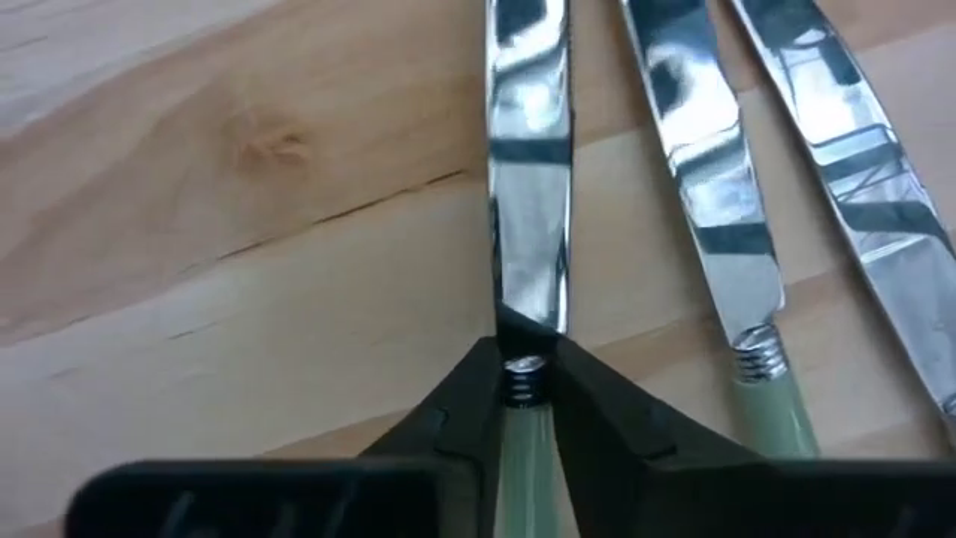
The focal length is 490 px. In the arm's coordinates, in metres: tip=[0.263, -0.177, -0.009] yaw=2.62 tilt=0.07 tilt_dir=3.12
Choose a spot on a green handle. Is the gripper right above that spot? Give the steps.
Green handle: at (771, 402)
Spot straight below the gripper: (526, 358)
Error right in the image ≈ 0.053 m
Error up in the image ≈ -0.009 m
Image right, in the arm's axes = (cos(yaw), sin(yaw)) = (cos(2.62), sin(2.62)) = (-0.867, 0.498)
Image up, in the arm's axes = (-sin(yaw), cos(yaw)) = (-0.498, -0.867)
Move = error right × image right + error up × image up = 0.053 × (-0.867, 0.498) + (-0.009) × (-0.498, -0.867) = (-0.041, 0.034) m
New position = tip + move = (0.263, -0.177) + (-0.041, 0.034) = (0.222, -0.143) m
Distance to move = √((-0.041)² + 0.034²) = 0.053 m
Lined up (within 0.02 m)? 0.053 ≥ 0.02, so no
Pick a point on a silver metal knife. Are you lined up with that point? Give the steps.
Silver metal knife: at (894, 230)
Spot straight below the gripper: (526, 358)
Error right in the image ≈ 0.075 m
Error up in the image ≈ 0.029 m
Image right, in the arm's axes = (cos(yaw), sin(yaw)) = (cos(2.62), sin(2.62)) = (-0.867, 0.498)
Image up, in the arm's axes = (-sin(yaw), cos(yaw)) = (-0.498, -0.867)
Move = error right × image right + error up × image up = 0.075 × (-0.867, 0.498) + 0.029 × (-0.498, -0.867) = (-0.079, 0.012) m
New position = tip + move = (0.263, -0.177) + (-0.079, 0.012) = (0.184, -0.165) m
Distance to move = √((-0.079)² + 0.012²) = 0.080 m
Lined up (within 0.02 m)? 0.080 ≥ 0.02, so no
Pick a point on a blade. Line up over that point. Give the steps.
Blade: at (526, 69)
Spot straight below the gripper: (526, 358)
Error right in the image ≈ -0.002 m
Error up in the image ≈ 0.060 m
Image right, in the arm's axes = (cos(yaw), sin(yaw)) = (cos(2.62), sin(2.62)) = (-0.867, 0.498)
Image up, in the arm's axes = (-sin(yaw), cos(yaw)) = (-0.498, -0.867)
Move = error right × image right + error up × image up = -0.002 × (-0.867, 0.498) + 0.060 × (-0.498, -0.867) = (-0.028, -0.053) m
New position = tip + move = (0.263, -0.177) + (-0.028, -0.053) = (0.235, -0.230) m
Distance to move = √((-0.028)² + (-0.053)²) = 0.060 m
Already lined up (within 0.02 m)? 0.060 ≥ 0.02, so no
